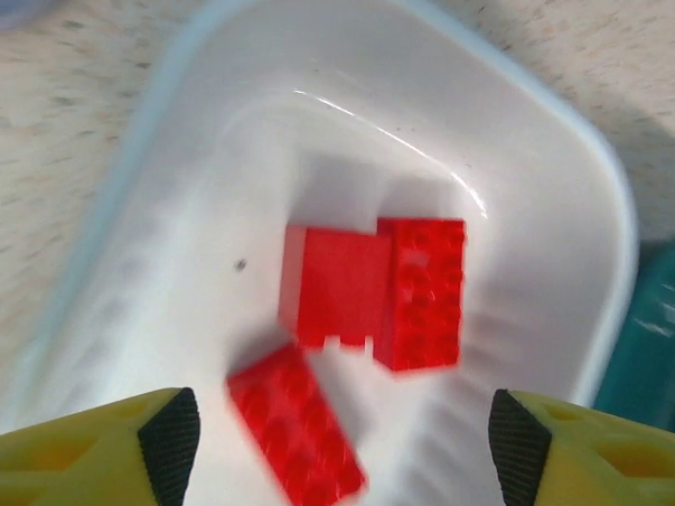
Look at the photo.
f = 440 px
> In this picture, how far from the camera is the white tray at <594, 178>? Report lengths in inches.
5.9 in
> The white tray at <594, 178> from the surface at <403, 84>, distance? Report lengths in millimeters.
74 mm
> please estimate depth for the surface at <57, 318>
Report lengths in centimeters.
15.1 cm
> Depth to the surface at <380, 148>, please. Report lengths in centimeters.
18.0 cm
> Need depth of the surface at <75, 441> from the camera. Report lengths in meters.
0.070 m
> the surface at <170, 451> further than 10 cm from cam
no
